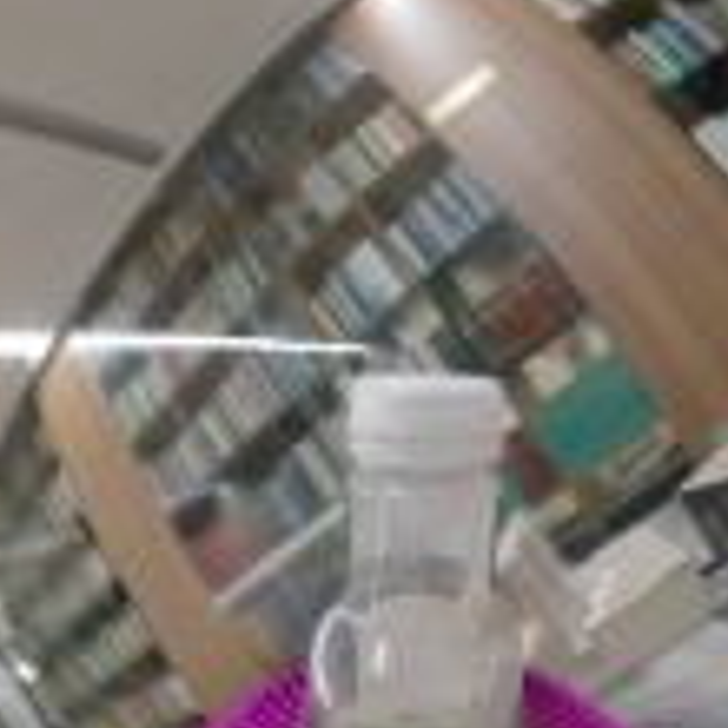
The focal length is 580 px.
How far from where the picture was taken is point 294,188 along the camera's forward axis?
2.574m

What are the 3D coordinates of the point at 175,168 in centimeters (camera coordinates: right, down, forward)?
(-101.2, -106.0, 285.9)

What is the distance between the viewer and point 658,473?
188.5 centimetres

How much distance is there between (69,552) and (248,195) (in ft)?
8.550

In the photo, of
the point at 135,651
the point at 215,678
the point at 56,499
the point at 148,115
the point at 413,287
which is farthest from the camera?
the point at 56,499

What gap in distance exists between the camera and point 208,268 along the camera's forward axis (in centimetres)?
278.6

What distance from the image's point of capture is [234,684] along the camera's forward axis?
2.807 metres

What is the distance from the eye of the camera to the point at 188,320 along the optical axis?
2.845m

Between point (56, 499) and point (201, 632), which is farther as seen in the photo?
point (56, 499)

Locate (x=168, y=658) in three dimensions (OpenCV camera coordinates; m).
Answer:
(-1.230, 1.728, 3.042)

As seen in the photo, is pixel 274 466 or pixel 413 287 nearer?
pixel 413 287

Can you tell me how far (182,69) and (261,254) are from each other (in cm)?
106.6

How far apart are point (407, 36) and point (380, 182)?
0.742m

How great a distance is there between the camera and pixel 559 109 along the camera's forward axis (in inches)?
80.65

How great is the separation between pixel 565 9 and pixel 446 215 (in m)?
1.094

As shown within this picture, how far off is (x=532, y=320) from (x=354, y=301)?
75.2cm

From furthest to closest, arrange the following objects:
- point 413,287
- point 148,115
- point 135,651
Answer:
point 135,651, point 148,115, point 413,287

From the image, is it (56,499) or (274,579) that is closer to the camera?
(274,579)

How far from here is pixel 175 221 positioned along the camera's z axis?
9.509 ft

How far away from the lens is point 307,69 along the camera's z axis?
2571 millimetres

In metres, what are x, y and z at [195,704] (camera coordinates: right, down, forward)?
(-1.085, 2.020, 2.978)

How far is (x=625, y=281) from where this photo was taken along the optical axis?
1.946 metres

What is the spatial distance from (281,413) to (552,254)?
1.365 metres
